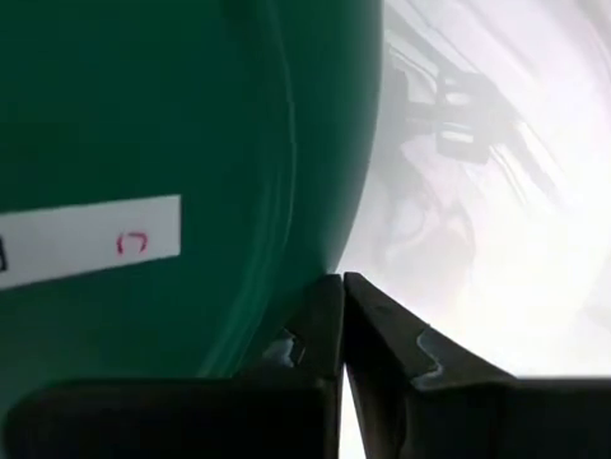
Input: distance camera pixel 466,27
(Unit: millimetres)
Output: 122 millimeters
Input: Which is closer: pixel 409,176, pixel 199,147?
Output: Pixel 199,147
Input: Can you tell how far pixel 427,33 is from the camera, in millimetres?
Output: 123 millimeters
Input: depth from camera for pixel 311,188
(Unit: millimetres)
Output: 113 millimeters
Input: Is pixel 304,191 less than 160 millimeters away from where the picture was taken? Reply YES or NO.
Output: YES
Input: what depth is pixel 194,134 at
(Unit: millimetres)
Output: 100 millimeters
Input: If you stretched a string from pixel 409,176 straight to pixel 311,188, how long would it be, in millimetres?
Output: 45 millimeters
